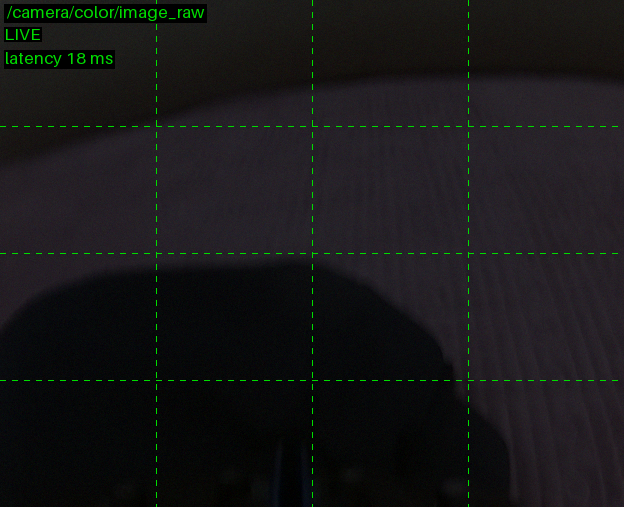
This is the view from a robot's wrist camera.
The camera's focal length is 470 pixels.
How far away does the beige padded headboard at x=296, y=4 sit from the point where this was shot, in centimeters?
Its depth is about 58.5 centimetres.
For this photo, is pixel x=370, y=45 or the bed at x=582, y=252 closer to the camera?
The bed at x=582, y=252.
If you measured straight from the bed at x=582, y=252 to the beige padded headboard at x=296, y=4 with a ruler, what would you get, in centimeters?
Approximately 48.3 centimetres.
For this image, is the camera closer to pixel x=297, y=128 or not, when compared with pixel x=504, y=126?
No
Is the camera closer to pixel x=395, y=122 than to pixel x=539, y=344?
No
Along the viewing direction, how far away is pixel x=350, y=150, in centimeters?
I'd say 49.9 centimetres.
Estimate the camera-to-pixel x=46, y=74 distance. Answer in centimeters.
Somewhere near 68.0 centimetres.
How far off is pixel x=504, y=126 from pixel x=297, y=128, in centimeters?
About 24.6 centimetres, straight-line.
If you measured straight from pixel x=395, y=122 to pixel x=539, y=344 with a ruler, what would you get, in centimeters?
They're about 34.7 centimetres apart.
